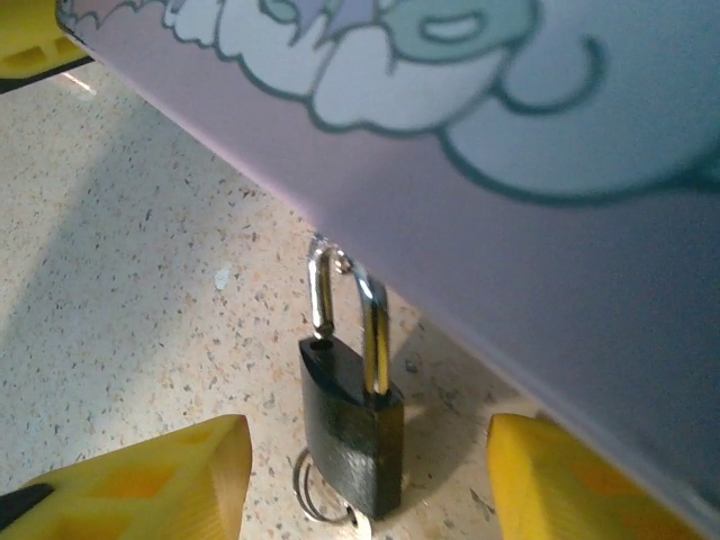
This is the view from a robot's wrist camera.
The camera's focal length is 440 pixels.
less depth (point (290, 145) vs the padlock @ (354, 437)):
Point (290, 145).
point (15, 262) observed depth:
26 centimeters.
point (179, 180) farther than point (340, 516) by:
8 centimeters.
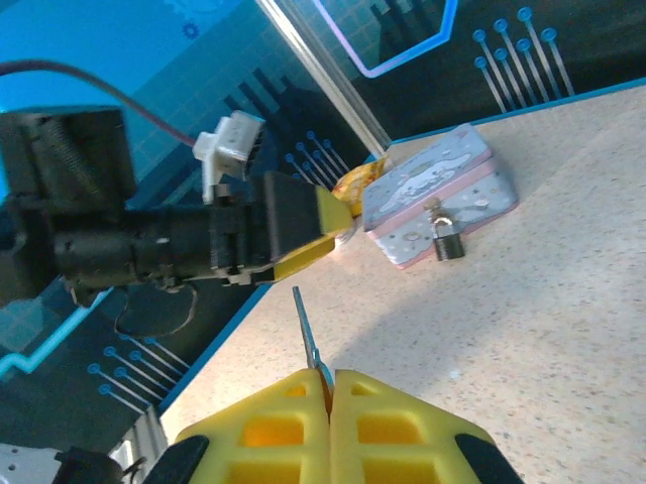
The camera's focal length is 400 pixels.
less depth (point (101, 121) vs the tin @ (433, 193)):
Point (101, 121).
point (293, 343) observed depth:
56 centimeters.
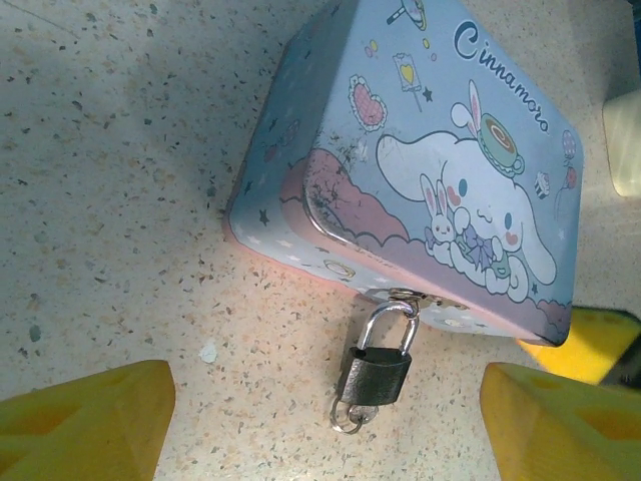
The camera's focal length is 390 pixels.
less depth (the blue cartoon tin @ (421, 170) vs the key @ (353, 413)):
The blue cartoon tin.
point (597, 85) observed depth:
46 centimeters.
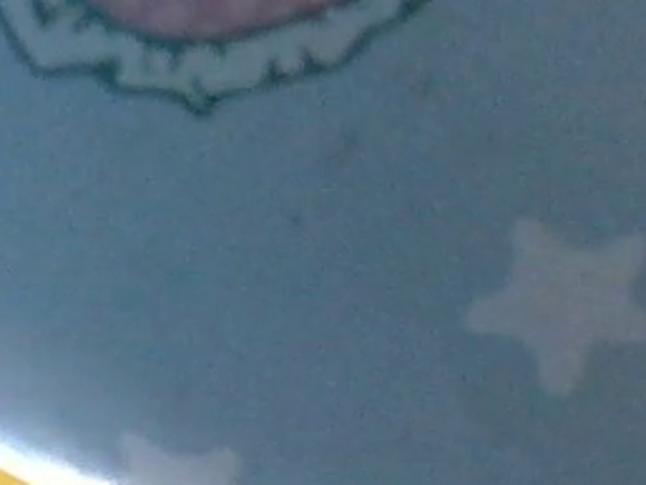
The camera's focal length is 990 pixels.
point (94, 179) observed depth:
4 centimeters.
